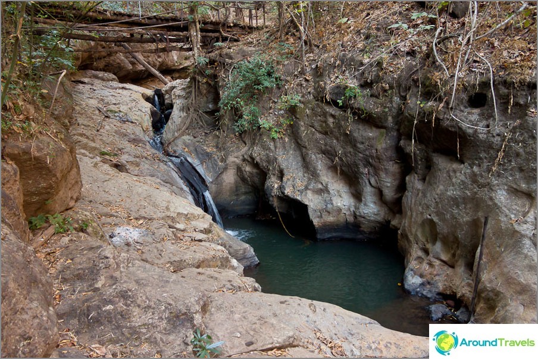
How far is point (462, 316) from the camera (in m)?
5.53
